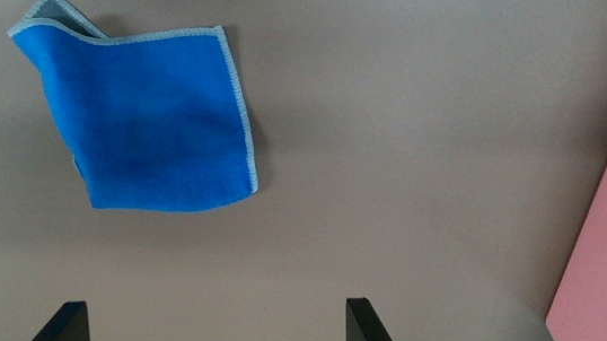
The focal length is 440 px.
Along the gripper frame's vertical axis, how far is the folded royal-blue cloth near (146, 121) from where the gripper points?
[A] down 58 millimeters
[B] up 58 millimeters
[B] up 58 millimeters
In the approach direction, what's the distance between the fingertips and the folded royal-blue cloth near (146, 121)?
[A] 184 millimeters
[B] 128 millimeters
[A] 184 millimeters
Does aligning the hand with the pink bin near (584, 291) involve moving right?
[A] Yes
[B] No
[A] Yes
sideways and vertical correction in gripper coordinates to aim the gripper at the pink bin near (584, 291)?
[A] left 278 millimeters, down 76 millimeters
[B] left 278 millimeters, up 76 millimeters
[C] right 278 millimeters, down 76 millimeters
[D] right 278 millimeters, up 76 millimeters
[C] right 278 millimeters, down 76 millimeters
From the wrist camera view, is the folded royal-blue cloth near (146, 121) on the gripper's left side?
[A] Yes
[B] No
[A] Yes
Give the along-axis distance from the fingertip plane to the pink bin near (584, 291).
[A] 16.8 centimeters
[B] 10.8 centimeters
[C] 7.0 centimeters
[A] 16.8 centimeters
